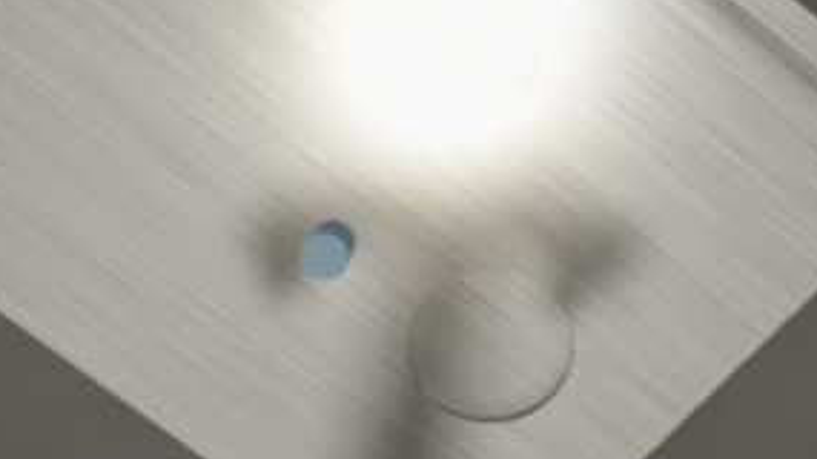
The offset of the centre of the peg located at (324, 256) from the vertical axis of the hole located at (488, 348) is 4.5 cm.
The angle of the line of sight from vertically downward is 15 deg.
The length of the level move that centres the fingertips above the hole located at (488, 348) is 2.2 cm.
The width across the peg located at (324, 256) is 1.1 cm.
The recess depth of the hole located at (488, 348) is 0.3 cm.
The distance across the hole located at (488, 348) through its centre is 3.9 cm.
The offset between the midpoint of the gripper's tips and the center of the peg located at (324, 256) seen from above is 3.5 cm.
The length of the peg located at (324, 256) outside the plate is 1.2 cm.
